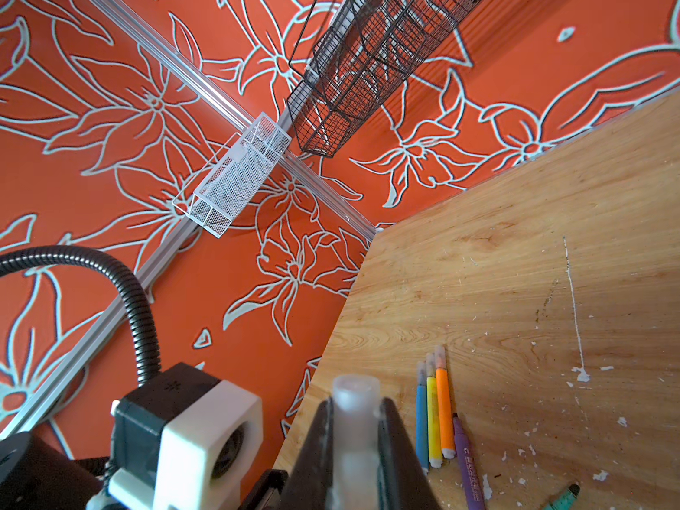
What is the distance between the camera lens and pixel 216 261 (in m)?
0.71

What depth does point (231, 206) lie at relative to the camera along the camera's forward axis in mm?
620

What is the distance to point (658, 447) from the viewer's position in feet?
0.68

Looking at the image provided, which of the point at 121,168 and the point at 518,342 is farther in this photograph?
the point at 121,168

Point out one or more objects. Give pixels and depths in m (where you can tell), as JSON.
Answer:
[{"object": "clear cap", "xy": [356, 415]}, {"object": "purple pen", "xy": [469, 465], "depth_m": 0.304}, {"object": "green pen", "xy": [562, 499], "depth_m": 0.229}, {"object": "blue pen", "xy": [421, 419], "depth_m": 0.378}]

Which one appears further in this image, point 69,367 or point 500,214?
point 69,367

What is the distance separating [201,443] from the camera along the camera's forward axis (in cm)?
10.3

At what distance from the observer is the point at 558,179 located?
42.5cm

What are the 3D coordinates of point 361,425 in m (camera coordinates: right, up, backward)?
(0.006, -0.043, -0.079)

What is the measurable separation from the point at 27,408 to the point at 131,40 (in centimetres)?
74.5

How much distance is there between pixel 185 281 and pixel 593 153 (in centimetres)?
78.6

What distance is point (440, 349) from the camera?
42.4 centimetres

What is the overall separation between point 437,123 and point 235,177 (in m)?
0.43

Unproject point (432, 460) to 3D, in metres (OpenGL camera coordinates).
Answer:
(0.109, -0.223, -0.337)

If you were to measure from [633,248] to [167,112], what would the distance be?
90.7 cm

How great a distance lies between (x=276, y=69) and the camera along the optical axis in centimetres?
64.1

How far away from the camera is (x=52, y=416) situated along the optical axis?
533 millimetres

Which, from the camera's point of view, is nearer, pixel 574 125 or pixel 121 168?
pixel 574 125
